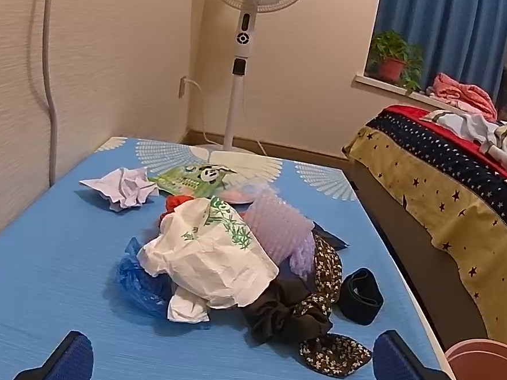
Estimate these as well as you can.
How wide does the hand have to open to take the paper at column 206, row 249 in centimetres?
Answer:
8.0
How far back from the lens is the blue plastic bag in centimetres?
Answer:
29.0
